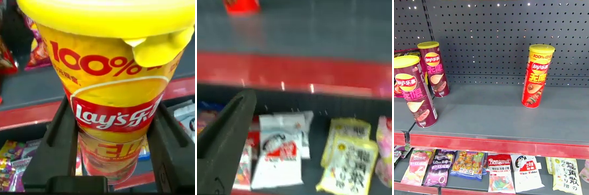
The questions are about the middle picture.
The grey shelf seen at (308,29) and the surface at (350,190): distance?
around 0.417 m
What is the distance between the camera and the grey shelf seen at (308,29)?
around 0.353 m
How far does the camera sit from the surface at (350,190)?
around 0.546 m
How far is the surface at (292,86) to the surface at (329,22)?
around 0.152 m
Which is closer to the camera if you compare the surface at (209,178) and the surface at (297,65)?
the surface at (209,178)
